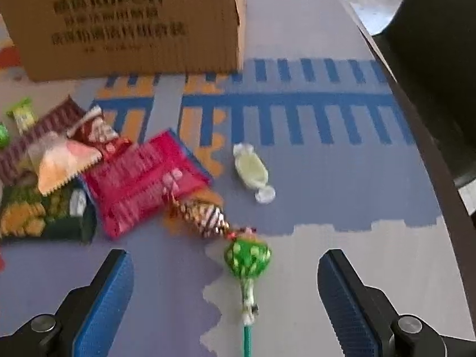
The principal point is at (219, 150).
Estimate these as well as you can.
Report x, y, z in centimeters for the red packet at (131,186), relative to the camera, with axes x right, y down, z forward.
(-6.1, 1.6, 21.9)
